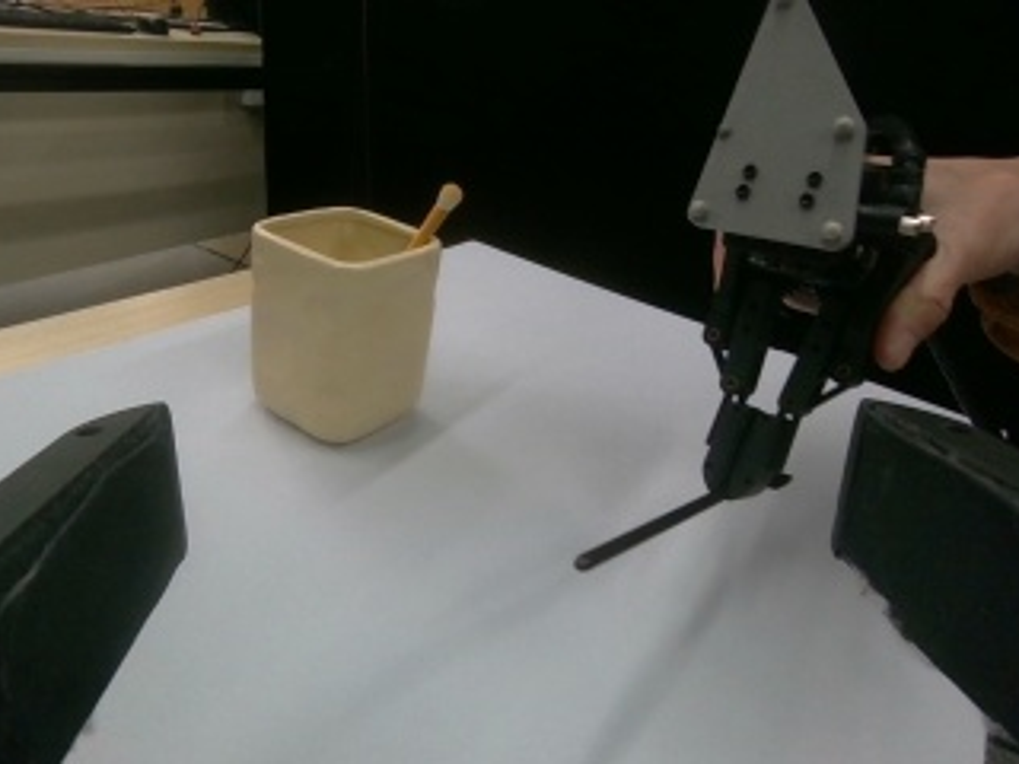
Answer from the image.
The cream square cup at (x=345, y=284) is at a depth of 13.2 in.
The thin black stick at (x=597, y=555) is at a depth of 13.0 in.
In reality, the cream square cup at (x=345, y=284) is 3.8 in wide.
